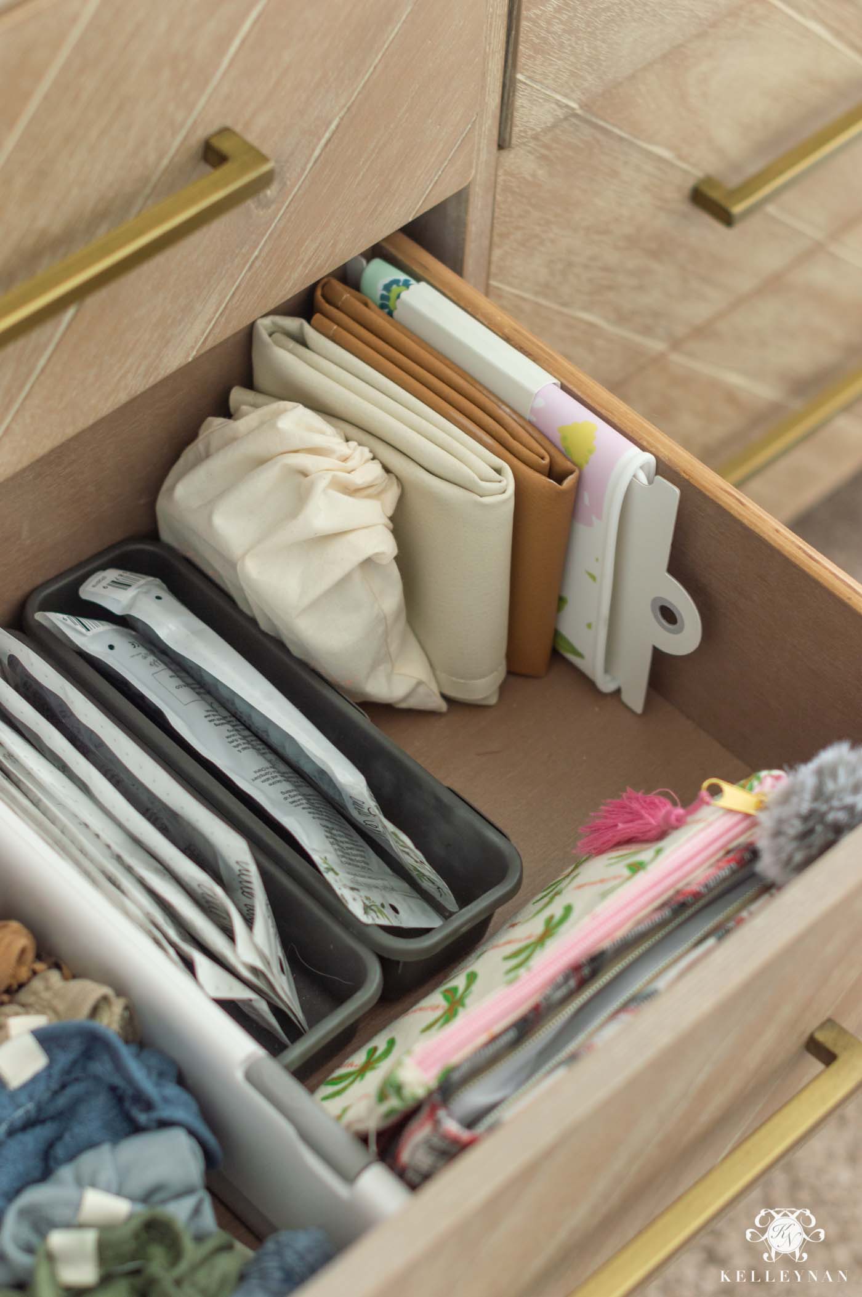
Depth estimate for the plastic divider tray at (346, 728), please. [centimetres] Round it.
85 centimeters
